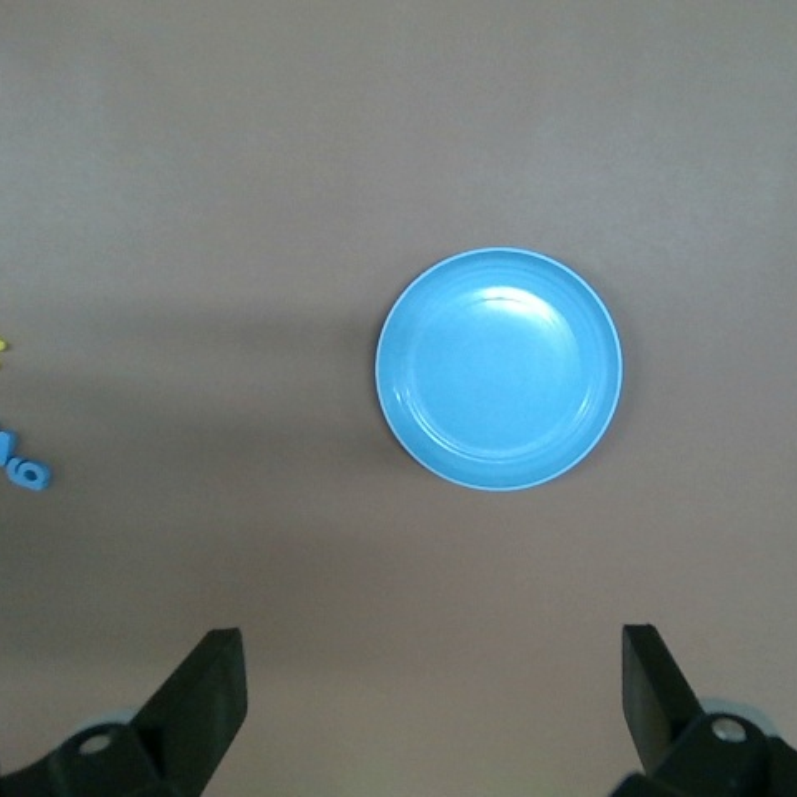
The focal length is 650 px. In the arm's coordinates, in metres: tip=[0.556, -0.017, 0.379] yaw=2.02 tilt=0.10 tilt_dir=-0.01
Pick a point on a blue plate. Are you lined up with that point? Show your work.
Blue plate: at (500, 369)
Going straight down, the gripper lands at: (478, 381)
Error right in the picture ≈ 0.019 m
Error up in the picture ≈ 0.009 m
Picture right, in the arm's axes = (cos(yaw), sin(yaw)) = (cos(2.02), sin(2.02)) = (-0.434, 0.901)
Picture up, in the arm's axes = (-sin(yaw), cos(yaw)) = (-0.901, -0.434)
Move = error right × picture right + error up × picture up = 0.019 × (-0.434, 0.901) + 0.009 × (-0.901, -0.434) = (-0.016, 0.013) m
Goal = tip + move = (0.556, -0.017) + (-0.016, 0.013) = (0.540, -0.004) m
Distance to move = √((-0.016)² + 0.013²) = 0.021 m
Lined up (within 0.02 m)? 0.021 ≥ 0.02, so no
